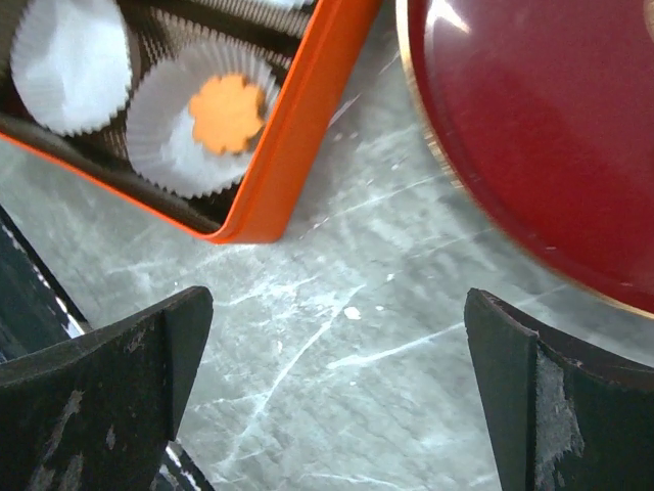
What distance is the surface at (273, 85) from the camera at?
Answer: ~23.2 centimeters.
Which has the lower depth value, the surface at (26, 457) or the surface at (498, 131)?
Answer: The surface at (26, 457).
How far away does the surface at (98, 222) sit from the point where this was shot?
Answer: ~28.9 centimeters.
